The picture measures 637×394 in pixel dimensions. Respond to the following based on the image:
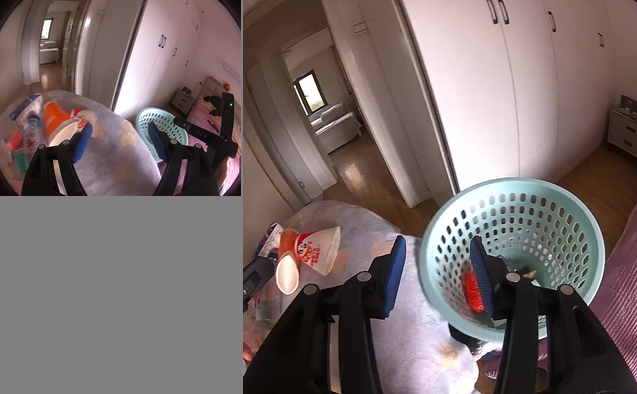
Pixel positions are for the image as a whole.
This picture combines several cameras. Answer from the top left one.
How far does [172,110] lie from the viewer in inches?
77.33

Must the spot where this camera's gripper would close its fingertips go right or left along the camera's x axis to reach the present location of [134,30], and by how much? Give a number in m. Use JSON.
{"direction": "right", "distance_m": 0.085}

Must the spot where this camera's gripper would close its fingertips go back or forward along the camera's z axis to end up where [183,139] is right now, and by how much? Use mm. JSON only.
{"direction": "forward", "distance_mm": 189}

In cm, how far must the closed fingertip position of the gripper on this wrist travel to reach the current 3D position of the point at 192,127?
17.4

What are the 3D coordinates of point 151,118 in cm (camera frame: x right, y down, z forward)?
(16.2, 9.8, 46.4)

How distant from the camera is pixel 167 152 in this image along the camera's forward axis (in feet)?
0.20

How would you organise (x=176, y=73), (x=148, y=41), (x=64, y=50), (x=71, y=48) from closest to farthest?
(x=148, y=41), (x=176, y=73), (x=71, y=48), (x=64, y=50)

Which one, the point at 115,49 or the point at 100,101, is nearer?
the point at 115,49

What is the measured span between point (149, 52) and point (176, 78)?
1159 millimetres

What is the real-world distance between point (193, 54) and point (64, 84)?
316.8 cm

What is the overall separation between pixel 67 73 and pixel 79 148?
8.912 feet

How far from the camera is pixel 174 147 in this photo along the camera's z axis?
6.2 cm

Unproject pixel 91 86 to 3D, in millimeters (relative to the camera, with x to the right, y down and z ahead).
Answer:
(-367, -172, 1119)

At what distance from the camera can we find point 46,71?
2.10m

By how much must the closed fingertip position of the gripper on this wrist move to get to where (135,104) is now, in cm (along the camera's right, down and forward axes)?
(16.3, 2.2, 93.9)

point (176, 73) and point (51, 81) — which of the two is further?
point (51, 81)

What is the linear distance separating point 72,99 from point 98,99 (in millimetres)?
720

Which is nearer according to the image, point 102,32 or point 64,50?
point 102,32

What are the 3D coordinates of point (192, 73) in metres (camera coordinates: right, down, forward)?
(1.816, -0.659, 1.783)

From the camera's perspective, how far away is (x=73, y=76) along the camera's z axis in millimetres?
1061

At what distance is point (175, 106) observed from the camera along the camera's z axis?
6.644 ft

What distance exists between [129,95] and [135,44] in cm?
47.0

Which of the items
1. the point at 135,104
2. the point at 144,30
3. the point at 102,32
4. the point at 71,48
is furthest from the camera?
the point at 71,48

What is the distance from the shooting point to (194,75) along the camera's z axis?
1765 mm

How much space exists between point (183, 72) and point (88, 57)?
6.201ft

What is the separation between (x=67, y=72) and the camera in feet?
7.03

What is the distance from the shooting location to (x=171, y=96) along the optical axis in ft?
6.37
